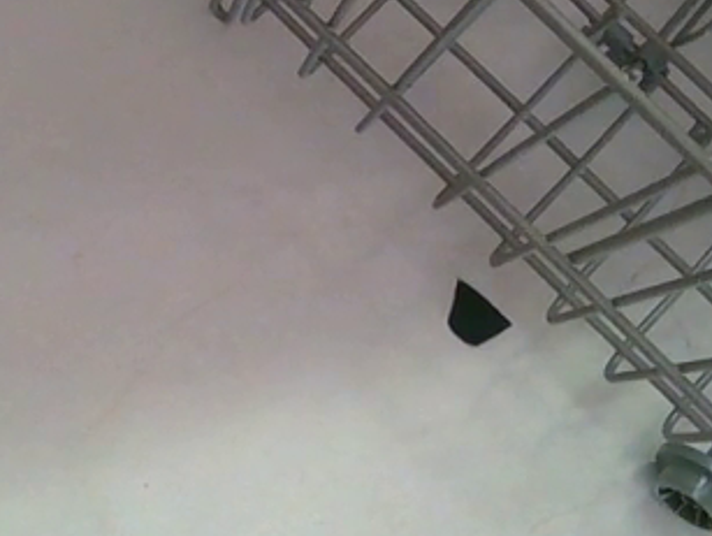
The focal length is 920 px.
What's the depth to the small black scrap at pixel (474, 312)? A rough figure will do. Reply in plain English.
Looks like 370 mm.
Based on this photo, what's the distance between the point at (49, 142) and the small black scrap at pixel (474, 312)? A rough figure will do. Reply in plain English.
About 178 mm, straight-line.
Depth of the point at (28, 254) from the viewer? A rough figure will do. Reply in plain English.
The camera is 324 mm from the point at (28, 254).
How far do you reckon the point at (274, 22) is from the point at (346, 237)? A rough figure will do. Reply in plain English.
About 95 mm apart.
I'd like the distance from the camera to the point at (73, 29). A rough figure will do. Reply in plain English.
Looks like 346 mm.
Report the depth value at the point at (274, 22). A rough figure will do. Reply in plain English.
Depth: 371 mm.
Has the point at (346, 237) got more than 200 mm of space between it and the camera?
Yes
